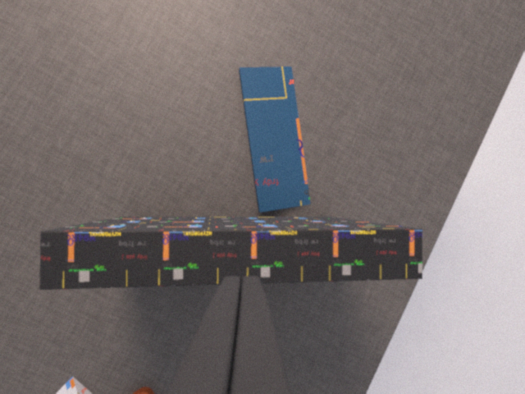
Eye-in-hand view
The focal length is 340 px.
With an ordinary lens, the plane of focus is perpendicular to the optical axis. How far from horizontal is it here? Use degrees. approx. 8°
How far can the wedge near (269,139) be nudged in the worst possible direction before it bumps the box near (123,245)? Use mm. approx. 5 mm
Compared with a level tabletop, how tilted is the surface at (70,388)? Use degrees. approx. 47°
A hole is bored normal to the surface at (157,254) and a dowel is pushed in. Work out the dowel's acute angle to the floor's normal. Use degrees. approx. 0°
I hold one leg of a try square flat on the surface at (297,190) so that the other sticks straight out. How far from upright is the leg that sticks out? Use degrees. approx. 9°
